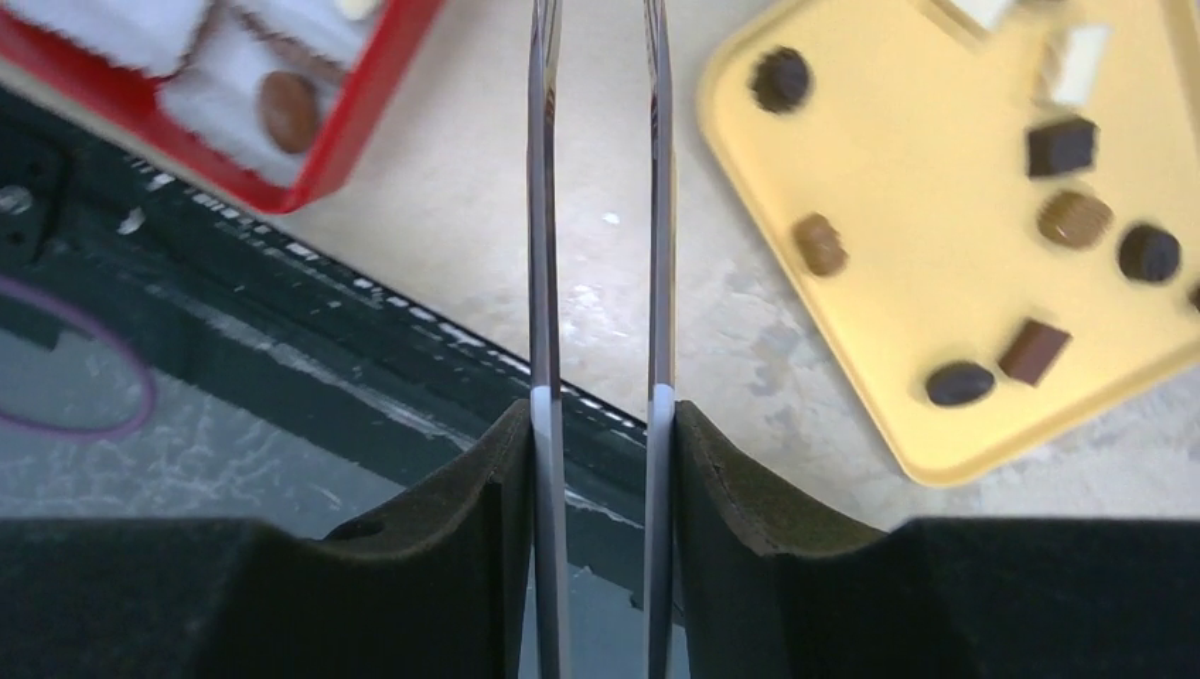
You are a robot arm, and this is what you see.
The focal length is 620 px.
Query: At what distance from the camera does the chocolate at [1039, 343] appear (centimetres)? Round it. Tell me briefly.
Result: From where the picture was taken, the chocolate at [1039, 343] is about 35 centimetres away.
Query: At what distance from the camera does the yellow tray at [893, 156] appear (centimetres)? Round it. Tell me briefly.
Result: From where the picture was taken, the yellow tray at [893, 156] is about 32 centimetres away.
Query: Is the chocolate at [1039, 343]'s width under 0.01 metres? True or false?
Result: False
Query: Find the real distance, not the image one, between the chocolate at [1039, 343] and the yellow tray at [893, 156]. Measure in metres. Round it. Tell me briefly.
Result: The distance from the chocolate at [1039, 343] to the yellow tray at [893, 156] is 0.14 metres.
